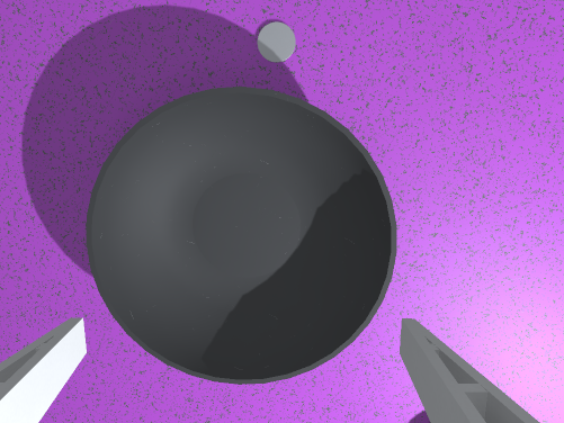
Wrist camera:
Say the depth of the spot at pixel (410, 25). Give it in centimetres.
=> The camera is 26 cm from the spot at pixel (410, 25).
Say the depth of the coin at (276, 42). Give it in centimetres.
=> The camera is 26 cm from the coin at (276, 42).
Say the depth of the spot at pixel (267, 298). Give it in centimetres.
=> The camera is 30 cm from the spot at pixel (267, 298).
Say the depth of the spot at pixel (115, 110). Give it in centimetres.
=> The camera is 28 cm from the spot at pixel (115, 110).
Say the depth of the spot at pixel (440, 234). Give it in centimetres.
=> The camera is 29 cm from the spot at pixel (440, 234).
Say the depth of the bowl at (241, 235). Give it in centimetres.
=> The camera is 29 cm from the bowl at (241, 235).
